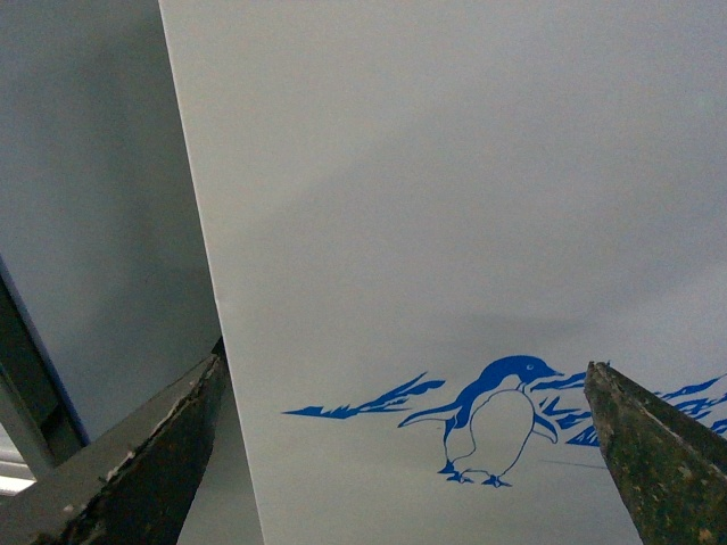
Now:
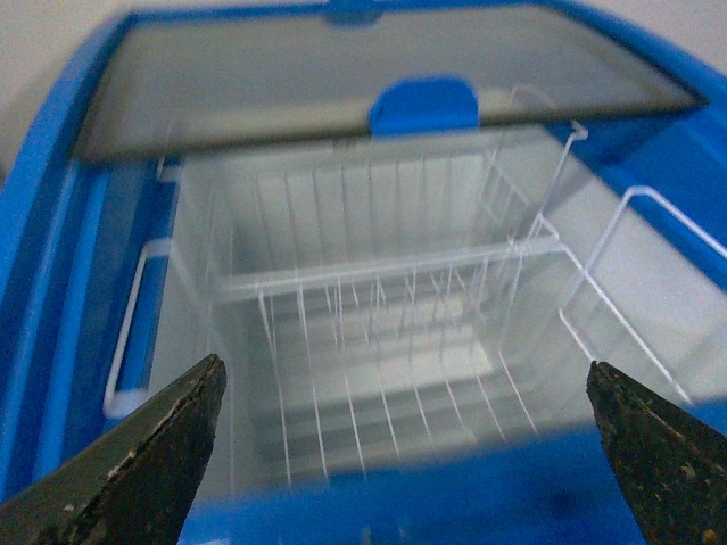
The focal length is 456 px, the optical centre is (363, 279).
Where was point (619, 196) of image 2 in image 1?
out of view
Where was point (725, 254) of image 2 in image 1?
out of view
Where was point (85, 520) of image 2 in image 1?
on the gripper
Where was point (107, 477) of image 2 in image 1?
on the gripper
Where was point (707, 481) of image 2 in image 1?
on the gripper
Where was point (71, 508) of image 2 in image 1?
on the gripper
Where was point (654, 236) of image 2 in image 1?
out of view
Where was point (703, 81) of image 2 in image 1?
out of view
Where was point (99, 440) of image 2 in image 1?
on the gripper
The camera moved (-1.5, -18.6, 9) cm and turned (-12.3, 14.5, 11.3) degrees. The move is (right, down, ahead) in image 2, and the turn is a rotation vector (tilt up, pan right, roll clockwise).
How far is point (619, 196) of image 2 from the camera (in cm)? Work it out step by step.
In image 1: out of view, so can't triangulate
Depth ~ 42.5 cm
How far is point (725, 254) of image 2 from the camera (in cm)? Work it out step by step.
In image 1: out of view, so can't triangulate
Depth ~ 33.5 cm
